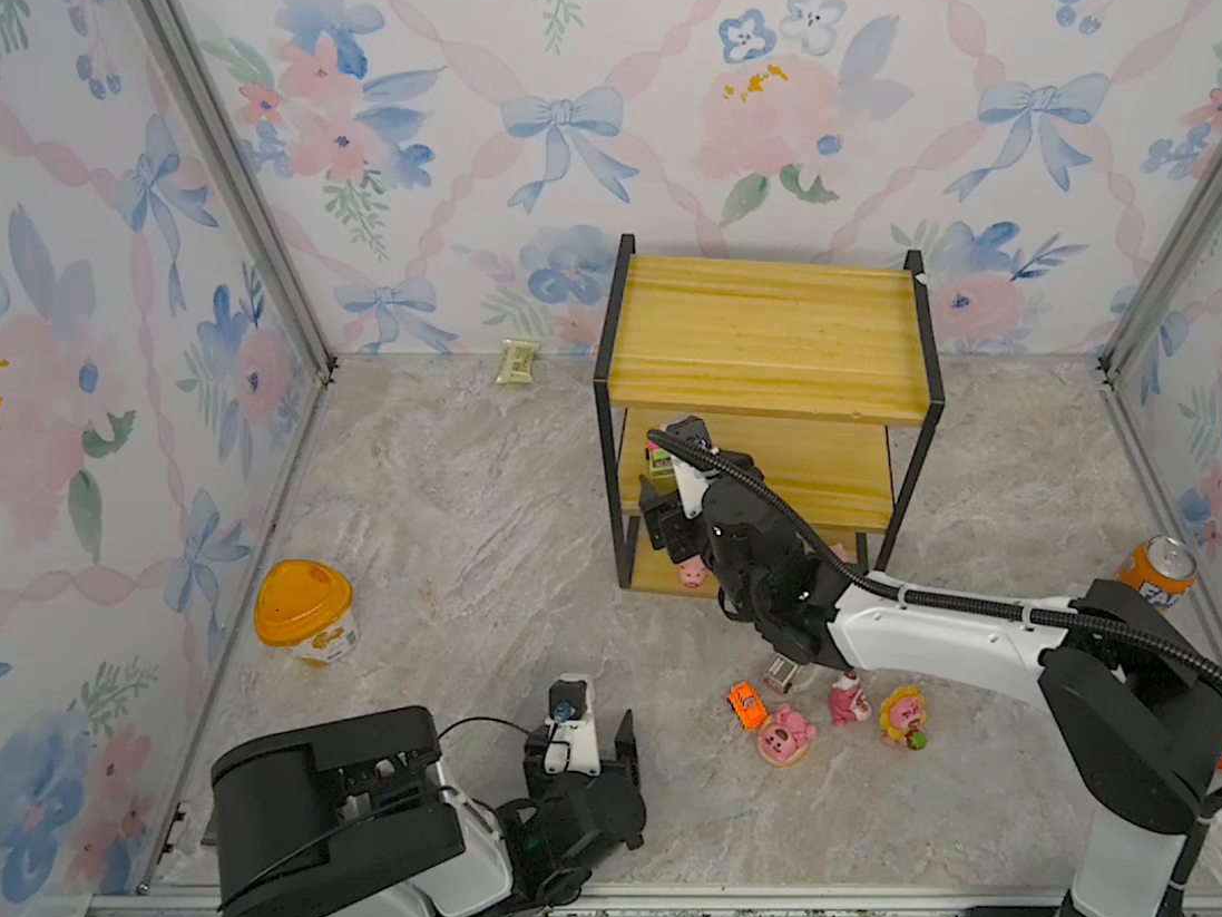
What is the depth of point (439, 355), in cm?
123.9
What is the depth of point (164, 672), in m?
0.886
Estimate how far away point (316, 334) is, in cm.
120.6
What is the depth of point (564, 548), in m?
1.025
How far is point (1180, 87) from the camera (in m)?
0.939
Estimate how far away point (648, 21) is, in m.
0.899
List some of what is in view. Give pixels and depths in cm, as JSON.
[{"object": "pink bear donut toy", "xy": [784, 741], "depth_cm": 84.6}, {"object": "orange toy truck", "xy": [743, 700], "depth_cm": 88.4}, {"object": "wooden three-tier shelf", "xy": [830, 374], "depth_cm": 74.6}, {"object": "orange soda can", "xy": [1161, 568], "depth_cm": 88.3}, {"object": "pink bear cream toy", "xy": [849, 702], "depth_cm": 86.2}, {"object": "small green packet", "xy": [516, 367], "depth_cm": 119.9}]
